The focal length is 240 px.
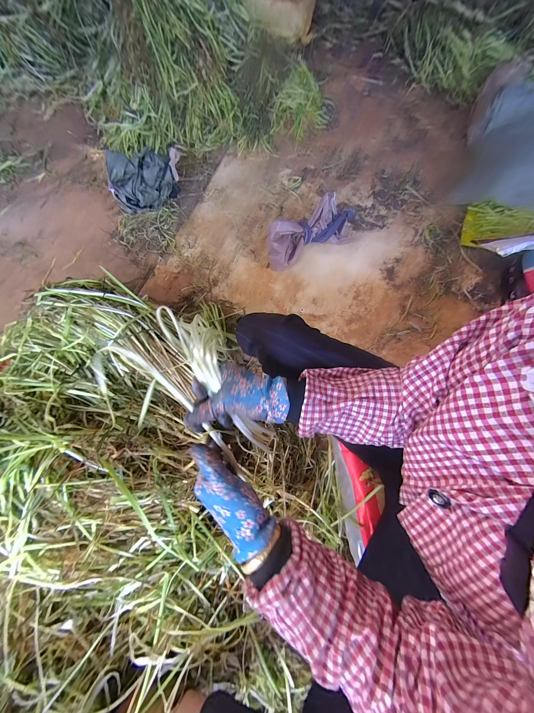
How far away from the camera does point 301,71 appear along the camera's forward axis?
1151mm

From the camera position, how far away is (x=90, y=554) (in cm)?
43.2

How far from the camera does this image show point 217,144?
101.8cm

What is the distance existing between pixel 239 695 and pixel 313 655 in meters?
0.43

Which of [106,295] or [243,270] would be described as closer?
[106,295]

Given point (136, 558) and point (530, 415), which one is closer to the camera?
point (530, 415)

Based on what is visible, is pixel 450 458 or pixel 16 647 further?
pixel 16 647

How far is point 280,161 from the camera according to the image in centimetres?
104.6

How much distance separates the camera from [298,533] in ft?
0.89

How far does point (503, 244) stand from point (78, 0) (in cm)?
222.5

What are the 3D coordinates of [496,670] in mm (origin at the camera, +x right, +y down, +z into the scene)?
(184, 252, 191)

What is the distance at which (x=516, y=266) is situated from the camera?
766 millimetres

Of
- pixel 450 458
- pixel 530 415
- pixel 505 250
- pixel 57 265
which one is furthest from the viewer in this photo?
pixel 57 265

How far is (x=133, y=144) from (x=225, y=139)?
15.88 inches

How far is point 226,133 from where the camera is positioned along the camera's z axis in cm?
100.7

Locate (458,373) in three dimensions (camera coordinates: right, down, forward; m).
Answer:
(0.206, 0.018, 0.256)

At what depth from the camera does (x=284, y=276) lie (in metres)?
0.84

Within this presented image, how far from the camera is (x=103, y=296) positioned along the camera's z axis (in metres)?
0.57

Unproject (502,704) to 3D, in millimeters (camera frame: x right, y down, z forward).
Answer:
(158, 232, 159)

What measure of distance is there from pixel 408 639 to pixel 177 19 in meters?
1.72

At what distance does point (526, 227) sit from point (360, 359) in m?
0.95

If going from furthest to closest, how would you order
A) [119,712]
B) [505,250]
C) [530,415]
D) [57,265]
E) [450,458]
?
[57,265] → [505,250] → [119,712] → [450,458] → [530,415]

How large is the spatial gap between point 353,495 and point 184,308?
0.71 metres
